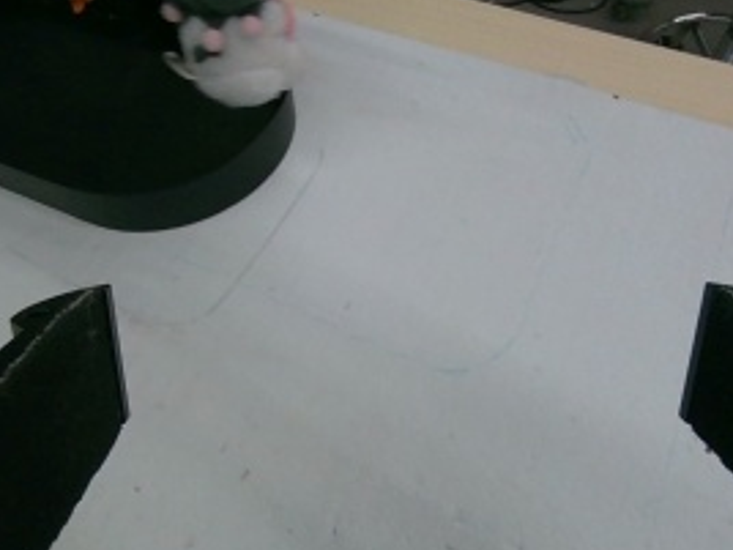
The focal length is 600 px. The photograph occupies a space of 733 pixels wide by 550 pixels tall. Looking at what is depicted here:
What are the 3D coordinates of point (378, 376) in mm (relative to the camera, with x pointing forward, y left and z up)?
(259, -5, -44)

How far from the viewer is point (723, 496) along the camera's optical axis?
0.230 metres

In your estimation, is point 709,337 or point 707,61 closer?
point 709,337

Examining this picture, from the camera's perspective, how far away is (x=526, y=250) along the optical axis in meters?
0.293

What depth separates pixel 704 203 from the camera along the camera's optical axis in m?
0.305

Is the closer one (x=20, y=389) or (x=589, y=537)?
(x=20, y=389)

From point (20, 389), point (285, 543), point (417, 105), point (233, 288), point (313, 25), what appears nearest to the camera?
point (20, 389)

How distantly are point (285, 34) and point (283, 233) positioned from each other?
3.86 inches

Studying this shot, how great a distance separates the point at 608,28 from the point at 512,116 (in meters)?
1.208

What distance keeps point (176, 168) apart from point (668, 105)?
0.914 feet

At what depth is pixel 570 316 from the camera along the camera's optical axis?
273 millimetres

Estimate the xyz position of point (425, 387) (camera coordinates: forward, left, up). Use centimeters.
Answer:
(25.6, -2.5, -4.8)

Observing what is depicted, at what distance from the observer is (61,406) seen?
73 millimetres

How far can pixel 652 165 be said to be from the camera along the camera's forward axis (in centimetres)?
32.0

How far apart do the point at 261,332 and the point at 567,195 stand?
0.170 meters

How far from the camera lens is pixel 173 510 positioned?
0.230m

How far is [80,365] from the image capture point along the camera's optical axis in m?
0.078

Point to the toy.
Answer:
(225, 25)
